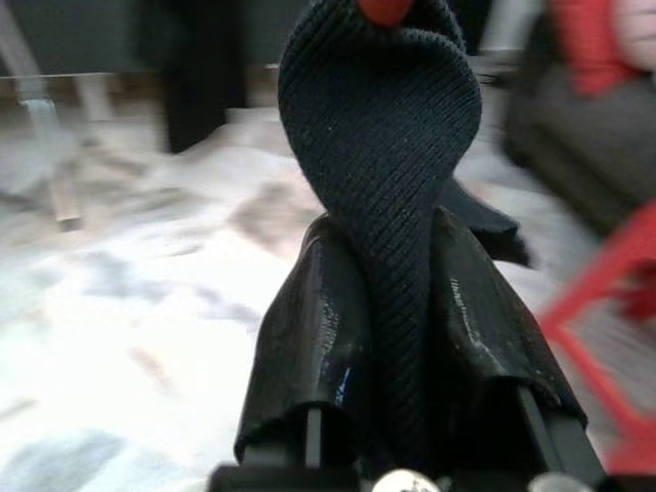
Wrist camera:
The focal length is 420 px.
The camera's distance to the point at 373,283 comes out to 6.2 cm.
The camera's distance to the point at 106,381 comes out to 80.3 cm.
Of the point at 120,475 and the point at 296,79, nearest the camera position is the point at 296,79.
